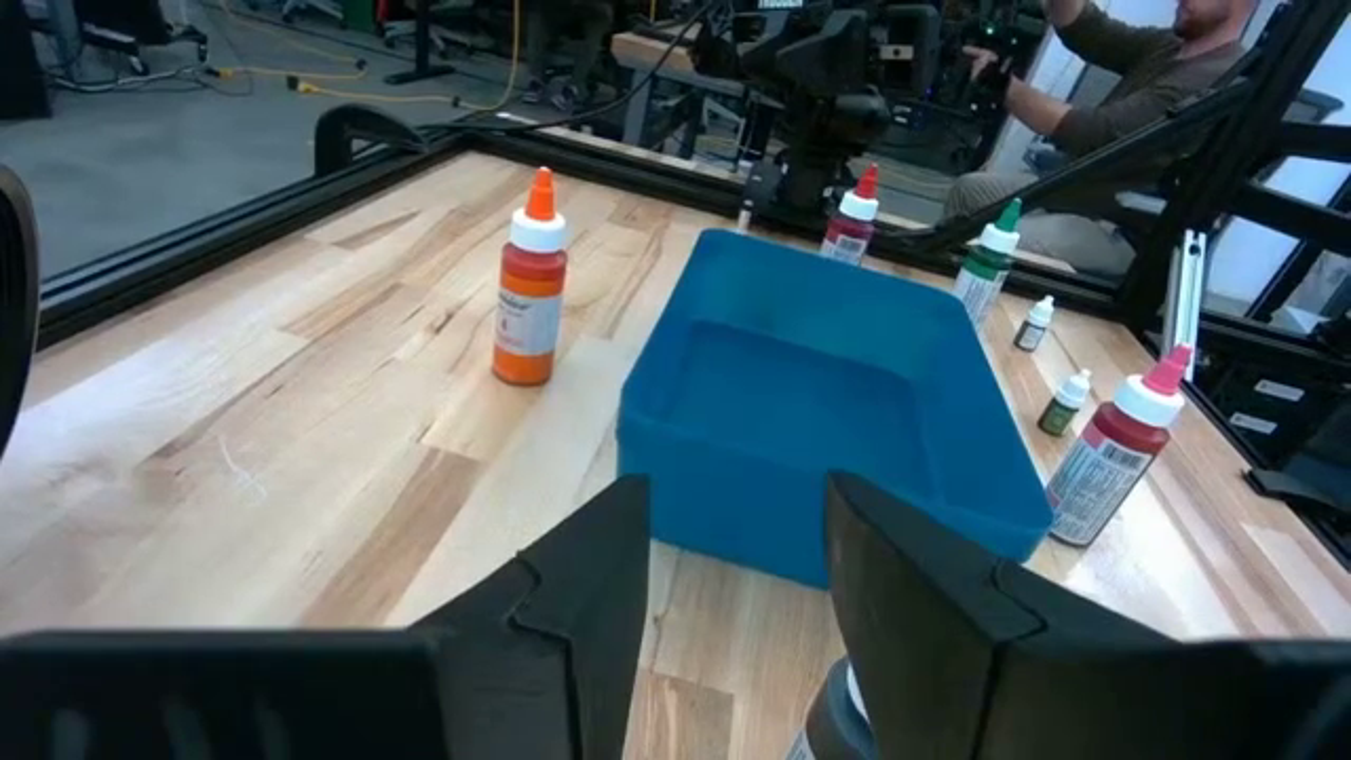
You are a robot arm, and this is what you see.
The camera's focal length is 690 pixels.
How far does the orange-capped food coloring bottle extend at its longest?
Around 120 mm, longest side.
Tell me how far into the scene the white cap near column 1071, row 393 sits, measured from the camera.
That's 468 mm.
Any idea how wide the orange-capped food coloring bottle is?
32 mm wide.
